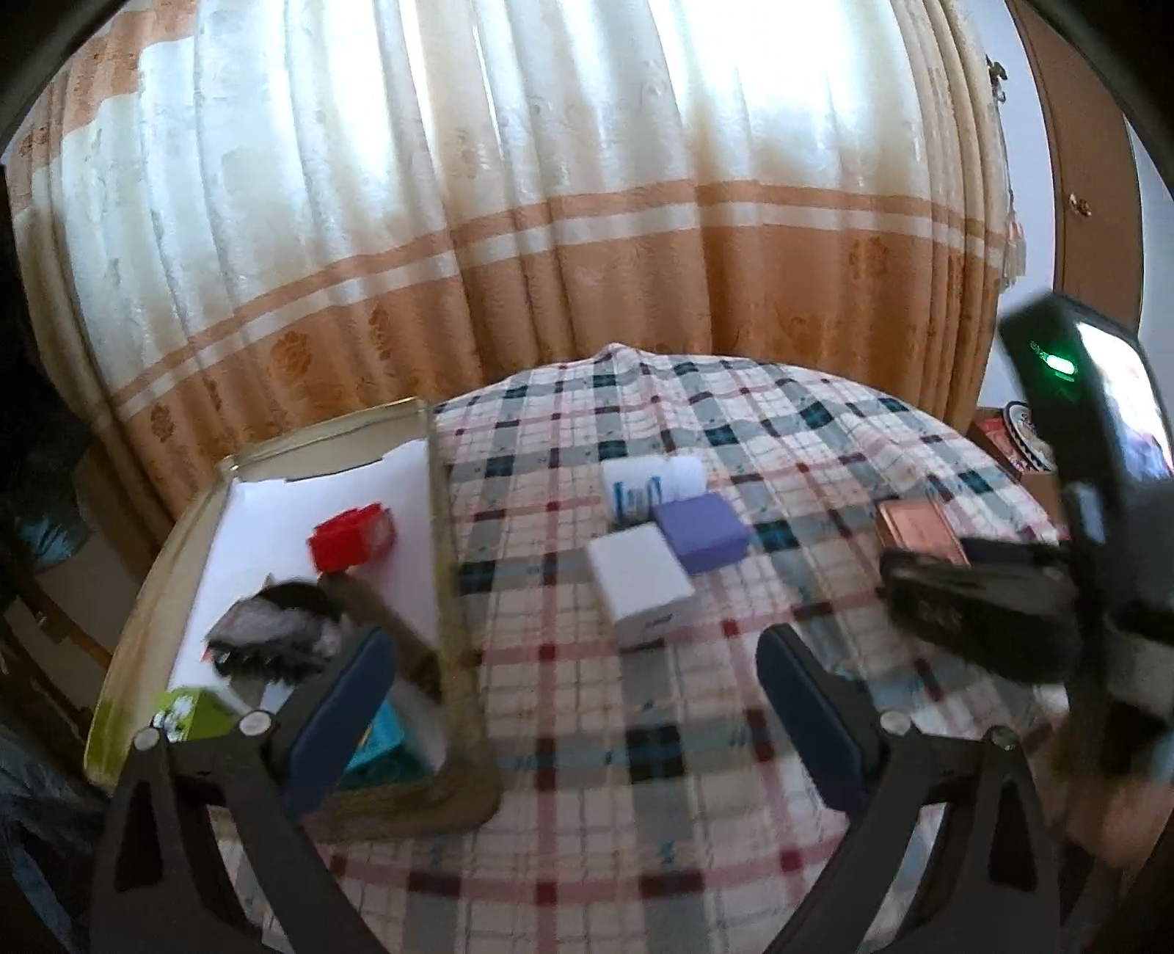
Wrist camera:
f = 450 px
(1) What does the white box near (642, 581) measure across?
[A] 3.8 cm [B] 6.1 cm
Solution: A
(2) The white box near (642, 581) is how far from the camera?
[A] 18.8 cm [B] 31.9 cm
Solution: A
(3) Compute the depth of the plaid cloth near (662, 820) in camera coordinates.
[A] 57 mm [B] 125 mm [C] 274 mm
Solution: B
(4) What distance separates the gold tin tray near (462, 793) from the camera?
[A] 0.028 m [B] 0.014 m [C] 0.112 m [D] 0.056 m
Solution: C
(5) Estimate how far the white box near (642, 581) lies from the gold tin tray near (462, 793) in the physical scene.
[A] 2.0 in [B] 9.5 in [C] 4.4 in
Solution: C
